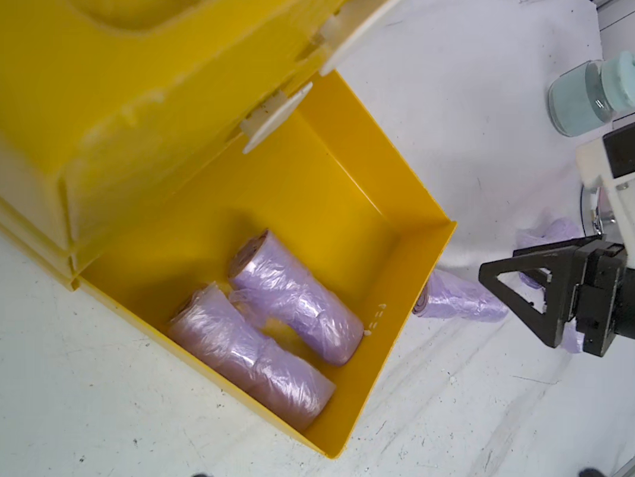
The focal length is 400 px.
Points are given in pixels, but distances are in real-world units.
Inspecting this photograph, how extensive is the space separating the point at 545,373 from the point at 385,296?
27.4 cm

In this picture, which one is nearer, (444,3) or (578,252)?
(578,252)

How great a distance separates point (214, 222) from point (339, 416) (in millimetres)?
143

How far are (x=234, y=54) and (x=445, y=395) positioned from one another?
358 millimetres

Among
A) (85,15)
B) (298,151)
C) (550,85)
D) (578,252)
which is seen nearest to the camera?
(85,15)

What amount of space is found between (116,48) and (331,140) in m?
0.277

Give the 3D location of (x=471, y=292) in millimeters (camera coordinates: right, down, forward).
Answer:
(141, 47, 345)

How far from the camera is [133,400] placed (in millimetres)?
246

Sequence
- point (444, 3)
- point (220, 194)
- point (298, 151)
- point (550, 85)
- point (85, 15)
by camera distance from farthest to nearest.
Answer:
point (550, 85) → point (444, 3) → point (298, 151) → point (220, 194) → point (85, 15)

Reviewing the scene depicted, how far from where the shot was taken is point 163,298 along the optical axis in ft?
0.849

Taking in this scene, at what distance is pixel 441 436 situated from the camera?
0.346 metres

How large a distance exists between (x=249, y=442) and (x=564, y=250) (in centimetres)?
24.2

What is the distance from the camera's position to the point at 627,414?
51.3 centimetres

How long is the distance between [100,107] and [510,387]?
45.0cm

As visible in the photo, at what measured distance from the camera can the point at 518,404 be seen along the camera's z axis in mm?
402

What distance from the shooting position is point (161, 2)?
0.060 meters

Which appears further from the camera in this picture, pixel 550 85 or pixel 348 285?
pixel 550 85

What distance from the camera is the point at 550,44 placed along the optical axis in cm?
54.0

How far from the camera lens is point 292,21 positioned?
0.264ft

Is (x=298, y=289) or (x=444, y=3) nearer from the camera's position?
(x=298, y=289)

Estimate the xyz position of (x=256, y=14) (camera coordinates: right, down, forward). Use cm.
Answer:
(-0.8, -3.1, 6.3)

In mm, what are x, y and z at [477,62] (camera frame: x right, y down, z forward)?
(187, -190, 450)

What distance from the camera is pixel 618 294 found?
240mm
